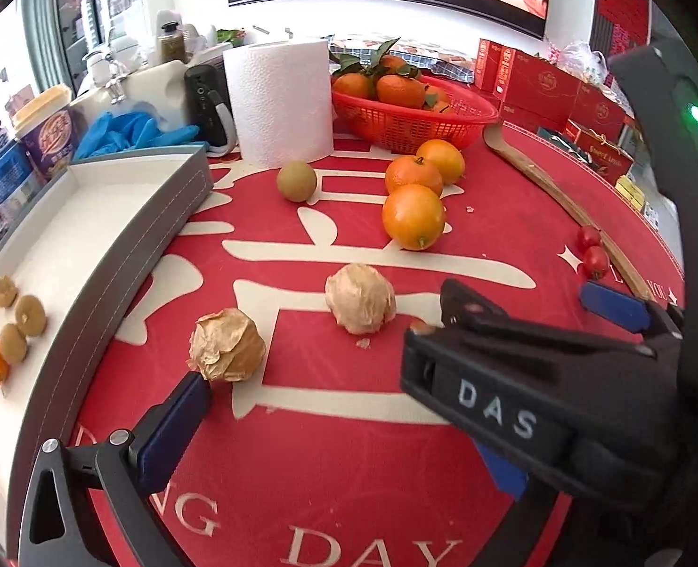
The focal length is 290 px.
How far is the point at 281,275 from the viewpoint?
14.6 centimetres

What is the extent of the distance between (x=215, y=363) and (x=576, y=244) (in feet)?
0.846

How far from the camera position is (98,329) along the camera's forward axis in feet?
0.334

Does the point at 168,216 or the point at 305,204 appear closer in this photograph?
the point at 168,216

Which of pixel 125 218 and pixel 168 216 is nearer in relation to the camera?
pixel 168 216

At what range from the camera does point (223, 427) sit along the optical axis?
0.098 metres

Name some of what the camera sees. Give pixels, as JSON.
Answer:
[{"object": "grey tray", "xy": [117, 235]}]

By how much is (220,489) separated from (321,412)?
0.053m

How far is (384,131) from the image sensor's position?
0.207 m

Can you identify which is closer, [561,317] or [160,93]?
[561,317]

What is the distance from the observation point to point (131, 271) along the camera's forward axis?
0.123 metres

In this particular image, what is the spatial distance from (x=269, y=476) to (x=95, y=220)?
0.759 feet

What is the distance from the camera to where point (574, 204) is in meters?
0.204

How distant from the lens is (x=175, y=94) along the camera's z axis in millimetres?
188

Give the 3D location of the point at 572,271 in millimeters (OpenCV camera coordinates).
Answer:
(160, -10, 162)

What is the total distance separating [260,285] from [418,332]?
0.092 metres

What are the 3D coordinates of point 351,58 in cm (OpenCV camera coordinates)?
(0.6, -20.2, 20.2)

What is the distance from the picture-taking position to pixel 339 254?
6.16 inches
